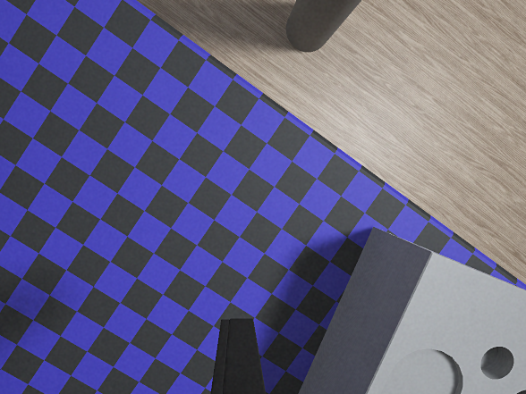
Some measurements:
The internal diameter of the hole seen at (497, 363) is 1.5 centimeters.
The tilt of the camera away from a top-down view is 7°.
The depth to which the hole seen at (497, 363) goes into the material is 1.0 centimeters.
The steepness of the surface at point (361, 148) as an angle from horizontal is 0°.
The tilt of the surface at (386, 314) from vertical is 0°.
